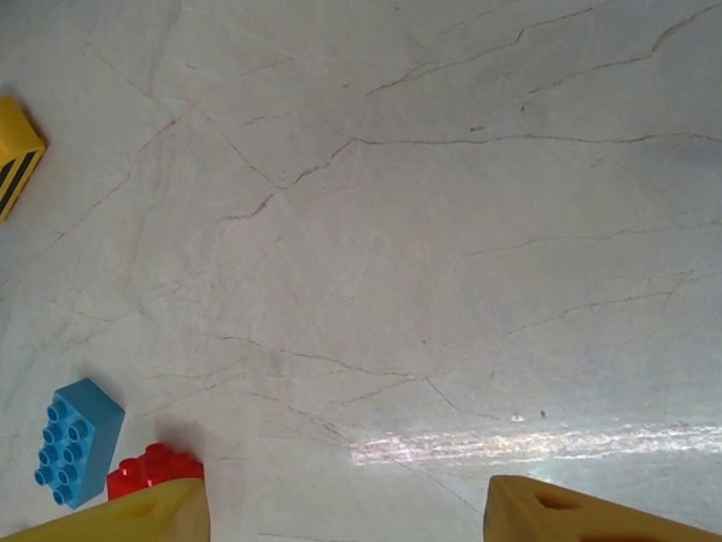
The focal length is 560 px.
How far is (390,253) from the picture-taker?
0.194 metres

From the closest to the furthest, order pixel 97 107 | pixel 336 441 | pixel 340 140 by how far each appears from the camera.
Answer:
1. pixel 340 140
2. pixel 336 441
3. pixel 97 107

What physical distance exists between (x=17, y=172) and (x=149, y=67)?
95mm

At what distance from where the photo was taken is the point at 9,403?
1.080ft

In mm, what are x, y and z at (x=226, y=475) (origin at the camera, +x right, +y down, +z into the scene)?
(-63, 96, 253)

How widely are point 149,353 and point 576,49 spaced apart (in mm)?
215

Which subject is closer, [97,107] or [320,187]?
[320,187]

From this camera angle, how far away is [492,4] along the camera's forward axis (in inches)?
6.50

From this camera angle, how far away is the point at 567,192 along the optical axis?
16.5cm

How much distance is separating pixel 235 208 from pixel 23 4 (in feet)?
0.483

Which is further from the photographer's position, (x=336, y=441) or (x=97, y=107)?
(x=97, y=107)

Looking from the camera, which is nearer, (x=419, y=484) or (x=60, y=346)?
(x=419, y=484)

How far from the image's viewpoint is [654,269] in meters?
0.159

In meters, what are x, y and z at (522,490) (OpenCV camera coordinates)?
(0.024, 0.032, 0.082)

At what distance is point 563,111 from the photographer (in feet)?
0.531

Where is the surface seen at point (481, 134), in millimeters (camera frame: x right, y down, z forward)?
(36, -41, 173)

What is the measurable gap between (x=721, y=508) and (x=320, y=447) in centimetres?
13.6

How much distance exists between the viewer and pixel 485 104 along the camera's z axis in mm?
171

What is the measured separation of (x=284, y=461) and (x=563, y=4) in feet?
0.636

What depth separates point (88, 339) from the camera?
28.1 centimetres

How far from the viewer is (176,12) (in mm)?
216

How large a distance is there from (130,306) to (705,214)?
0.231 metres

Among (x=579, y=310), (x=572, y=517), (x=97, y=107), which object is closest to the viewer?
(x=572, y=517)
